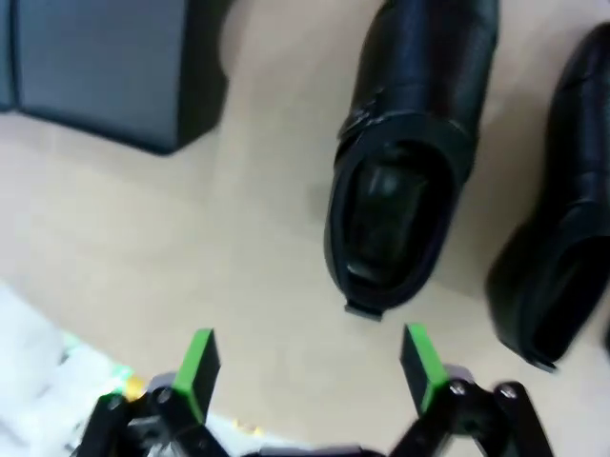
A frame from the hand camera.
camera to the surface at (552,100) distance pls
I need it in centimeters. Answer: 20.6
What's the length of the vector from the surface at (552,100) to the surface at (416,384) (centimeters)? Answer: 23.8
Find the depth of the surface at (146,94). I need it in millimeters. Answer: 209
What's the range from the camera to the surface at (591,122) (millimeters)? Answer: 160
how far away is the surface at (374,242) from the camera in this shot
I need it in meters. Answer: 0.205
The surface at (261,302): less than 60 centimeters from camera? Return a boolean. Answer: true
